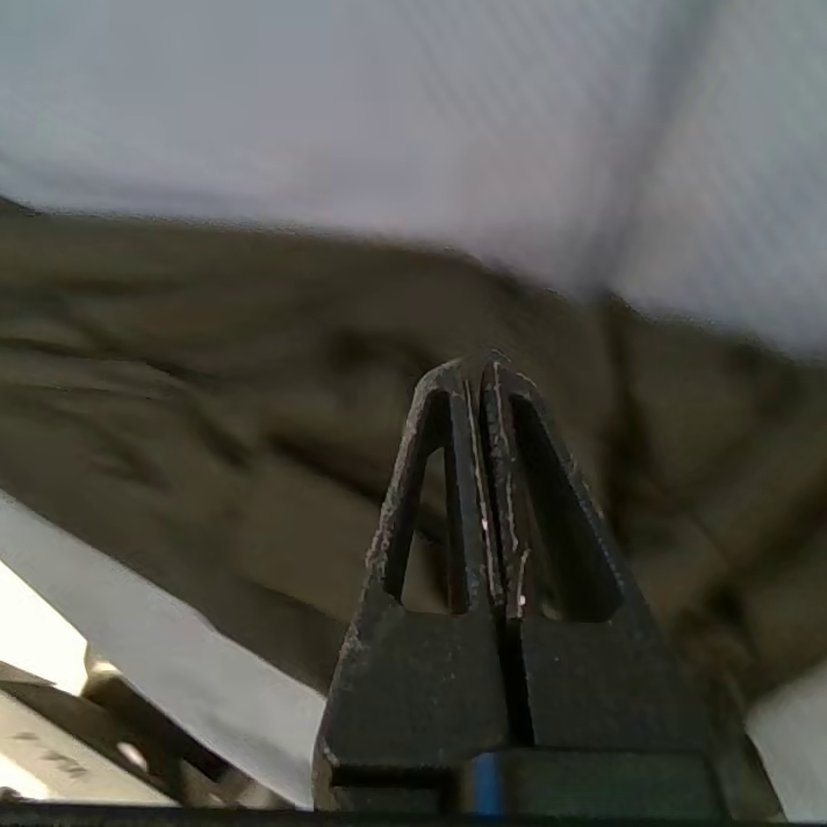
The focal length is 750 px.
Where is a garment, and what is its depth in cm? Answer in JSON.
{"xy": [156, 369], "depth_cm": 36.9}
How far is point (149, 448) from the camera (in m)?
0.380
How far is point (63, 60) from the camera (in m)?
0.404
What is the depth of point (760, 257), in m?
0.263
